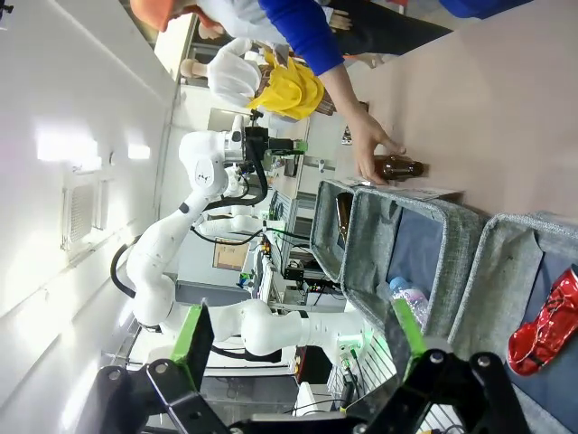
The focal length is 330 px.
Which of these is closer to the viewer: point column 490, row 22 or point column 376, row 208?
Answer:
Point column 490, row 22
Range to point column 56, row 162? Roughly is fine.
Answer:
2.2 m
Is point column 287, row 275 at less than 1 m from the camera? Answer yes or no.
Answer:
No
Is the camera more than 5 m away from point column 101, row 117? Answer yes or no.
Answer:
No
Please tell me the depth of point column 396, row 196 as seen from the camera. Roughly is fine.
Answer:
0.5 m
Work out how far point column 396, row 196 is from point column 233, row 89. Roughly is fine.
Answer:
2.2 m
